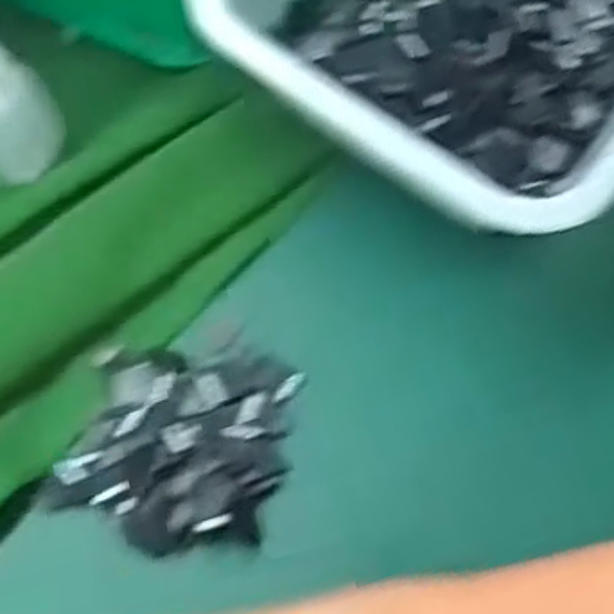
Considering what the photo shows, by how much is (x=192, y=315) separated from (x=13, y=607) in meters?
0.121

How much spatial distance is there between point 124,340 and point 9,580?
0.093 meters

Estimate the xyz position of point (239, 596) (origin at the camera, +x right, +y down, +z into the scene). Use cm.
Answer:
(-2.3, 10.0, 36.0)

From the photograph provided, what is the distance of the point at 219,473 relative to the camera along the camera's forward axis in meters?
0.366

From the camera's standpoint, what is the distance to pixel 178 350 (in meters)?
0.398

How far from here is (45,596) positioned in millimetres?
361

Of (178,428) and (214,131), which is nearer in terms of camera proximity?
(178,428)

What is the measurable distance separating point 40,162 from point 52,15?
8.2 centimetres

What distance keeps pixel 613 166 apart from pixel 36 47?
27.9 cm

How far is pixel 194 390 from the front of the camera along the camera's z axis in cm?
38.2

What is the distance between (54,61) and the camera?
471mm

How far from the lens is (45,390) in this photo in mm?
382

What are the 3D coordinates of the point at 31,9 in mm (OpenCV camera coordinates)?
(-129, -139, 464)

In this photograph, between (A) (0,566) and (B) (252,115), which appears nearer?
(A) (0,566)

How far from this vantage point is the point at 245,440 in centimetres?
37.3

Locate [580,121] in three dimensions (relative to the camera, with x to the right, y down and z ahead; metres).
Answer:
(0.124, -0.084, 0.441)

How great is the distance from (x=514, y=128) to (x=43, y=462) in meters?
0.228

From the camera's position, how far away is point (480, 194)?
35.3 centimetres

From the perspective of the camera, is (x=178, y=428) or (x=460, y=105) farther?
(x=460, y=105)

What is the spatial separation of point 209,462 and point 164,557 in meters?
0.036

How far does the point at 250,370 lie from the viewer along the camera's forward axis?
15.27 inches
